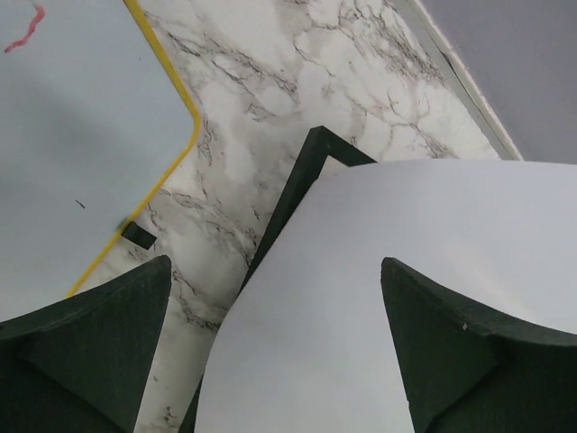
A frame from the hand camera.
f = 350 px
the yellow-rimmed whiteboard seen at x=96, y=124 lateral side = left
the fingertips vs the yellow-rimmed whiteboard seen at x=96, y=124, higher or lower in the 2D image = lower
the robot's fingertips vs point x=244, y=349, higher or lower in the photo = higher
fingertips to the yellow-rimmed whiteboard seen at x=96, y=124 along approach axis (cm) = 8.9
